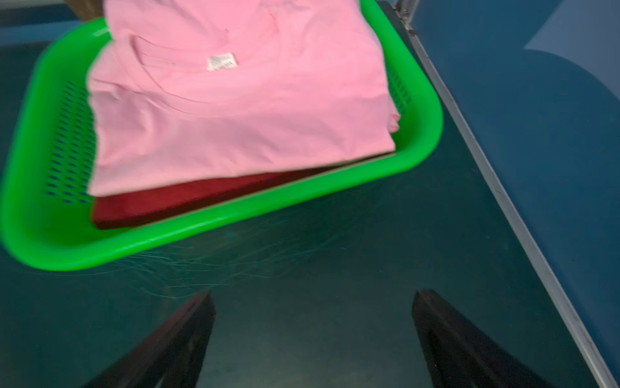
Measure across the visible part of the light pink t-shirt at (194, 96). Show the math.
Real span ≈ 33.2 cm
Edge pixels: (89, 98), (389, 95)
Span in the image = √((389 - 89)² + (98 - 95)²) = 300 px
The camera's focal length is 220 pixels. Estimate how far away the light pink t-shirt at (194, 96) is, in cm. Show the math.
Depth = focal length · real span / span in the image = 220 · 33.2 / 300 = 24.3 cm
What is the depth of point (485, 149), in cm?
34.9
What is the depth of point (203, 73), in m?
0.26
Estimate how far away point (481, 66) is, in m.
0.34
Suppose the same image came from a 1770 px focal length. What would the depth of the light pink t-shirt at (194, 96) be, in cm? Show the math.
Depth = focal length · real span / span in the image = 1770 · 33.2 / 300 = 195.9 cm
